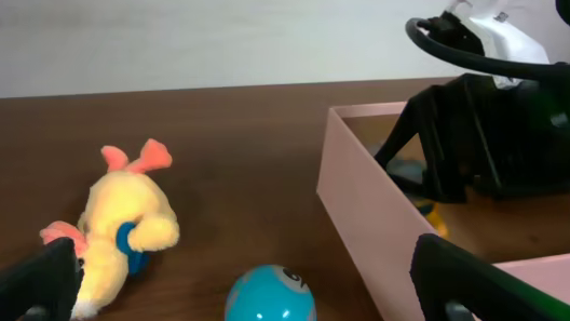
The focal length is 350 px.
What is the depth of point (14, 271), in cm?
7.2
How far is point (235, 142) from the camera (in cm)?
46.9
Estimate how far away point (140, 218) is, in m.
0.271
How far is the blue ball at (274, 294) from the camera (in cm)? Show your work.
Physical size ≈ 5.2 cm
Edge pixels: (229, 294), (311, 294)
Size in the image = 311 − 229 = 82 px
Depth = focal length × physical size / size in the image = 350 × 5.2 / 82 = 22.2 cm
